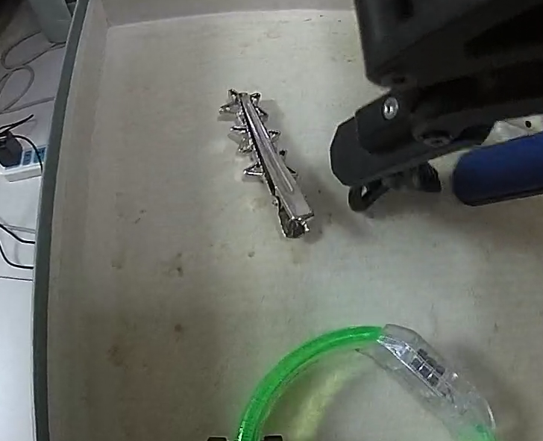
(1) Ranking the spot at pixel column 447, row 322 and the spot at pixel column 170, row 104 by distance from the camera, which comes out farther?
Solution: The spot at pixel column 170, row 104 lies farther out.
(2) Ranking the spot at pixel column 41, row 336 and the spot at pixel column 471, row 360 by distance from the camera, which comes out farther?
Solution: The spot at pixel column 471, row 360 lies farther out.
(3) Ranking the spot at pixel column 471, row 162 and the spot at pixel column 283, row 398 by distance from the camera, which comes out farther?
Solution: The spot at pixel column 471, row 162 lies farther out.
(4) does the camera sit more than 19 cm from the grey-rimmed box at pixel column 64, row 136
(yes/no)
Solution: no
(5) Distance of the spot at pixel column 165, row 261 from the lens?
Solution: Looks like 14.6 cm.
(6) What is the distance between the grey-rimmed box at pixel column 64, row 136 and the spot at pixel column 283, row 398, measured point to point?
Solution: My estimate is 10.6 cm.
